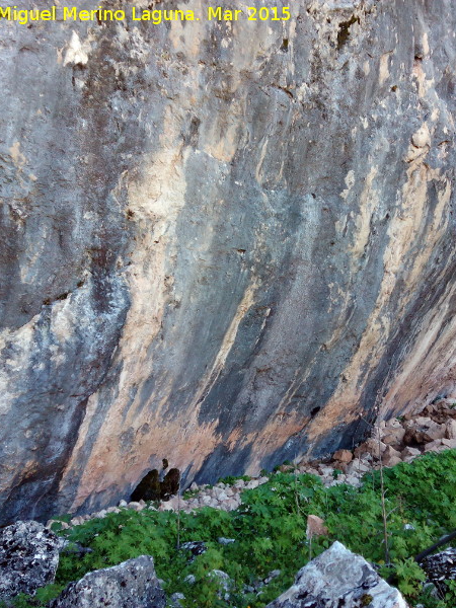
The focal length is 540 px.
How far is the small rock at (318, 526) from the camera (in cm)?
391.6
